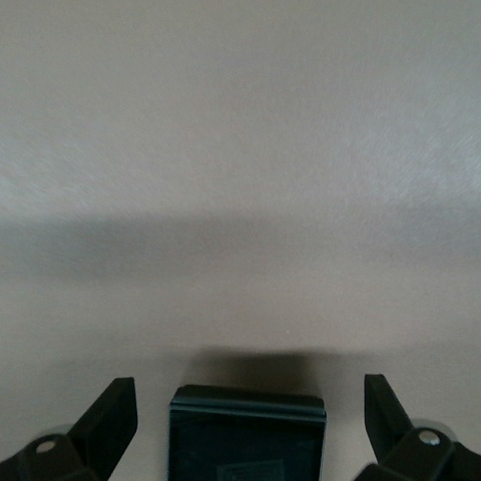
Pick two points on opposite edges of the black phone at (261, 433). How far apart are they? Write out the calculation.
True size ~ 6.8 cm
Edge pixels: (169, 433), (324, 433)
Size in the image = 324 - 169 = 155 px
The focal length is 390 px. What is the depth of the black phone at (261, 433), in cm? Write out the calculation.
Depth = focal length * true size / size in the image = 390 * 6.8 / 155 = 17.1 cm
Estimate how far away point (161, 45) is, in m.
0.172
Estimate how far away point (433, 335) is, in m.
0.183
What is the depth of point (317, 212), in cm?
17.8
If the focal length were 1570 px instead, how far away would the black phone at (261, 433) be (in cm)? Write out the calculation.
Depth = focal length * true size / size in the image = 1570 * 6.8 / 155 = 68.9 cm
